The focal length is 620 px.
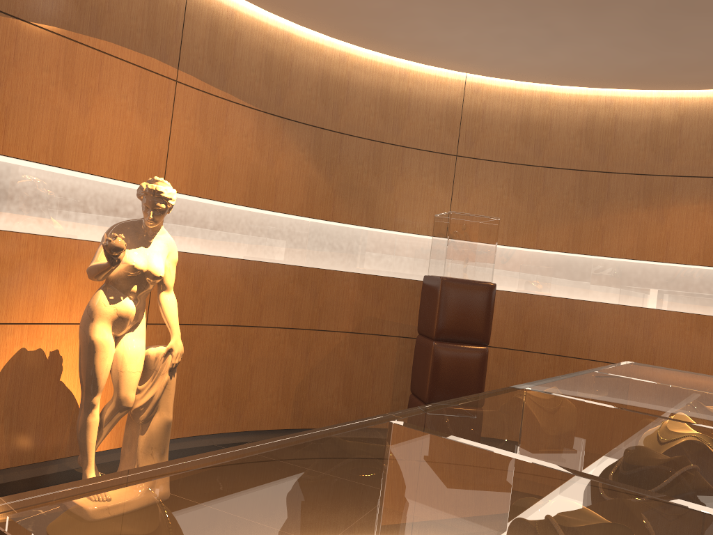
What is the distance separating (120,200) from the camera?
395 cm

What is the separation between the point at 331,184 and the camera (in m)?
5.16

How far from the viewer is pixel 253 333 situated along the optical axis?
4.86 meters

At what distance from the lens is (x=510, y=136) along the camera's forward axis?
5.57m

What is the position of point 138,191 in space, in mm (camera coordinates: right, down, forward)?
(-1178, -412, 3333)

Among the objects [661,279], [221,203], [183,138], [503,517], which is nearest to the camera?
[503,517]

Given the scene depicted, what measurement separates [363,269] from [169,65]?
224 cm

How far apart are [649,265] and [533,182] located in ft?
3.98

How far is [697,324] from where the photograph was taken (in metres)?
5.14

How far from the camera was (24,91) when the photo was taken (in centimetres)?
341

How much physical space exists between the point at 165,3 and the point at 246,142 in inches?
43.0

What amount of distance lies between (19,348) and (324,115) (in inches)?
113

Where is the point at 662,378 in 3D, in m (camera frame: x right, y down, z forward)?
(1.02, 0.37, 2.05)

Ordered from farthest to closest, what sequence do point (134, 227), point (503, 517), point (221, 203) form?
1. point (221, 203)
2. point (134, 227)
3. point (503, 517)

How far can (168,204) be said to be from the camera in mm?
3352

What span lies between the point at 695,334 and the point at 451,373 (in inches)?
85.8

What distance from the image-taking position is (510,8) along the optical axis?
4094 millimetres

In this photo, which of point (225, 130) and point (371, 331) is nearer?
point (225, 130)

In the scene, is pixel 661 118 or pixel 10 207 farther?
pixel 661 118

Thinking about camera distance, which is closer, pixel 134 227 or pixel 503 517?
pixel 503 517

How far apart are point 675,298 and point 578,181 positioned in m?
1.29

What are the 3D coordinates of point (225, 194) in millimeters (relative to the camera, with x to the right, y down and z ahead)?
(-978, -547, 4600)

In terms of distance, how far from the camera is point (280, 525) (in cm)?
54
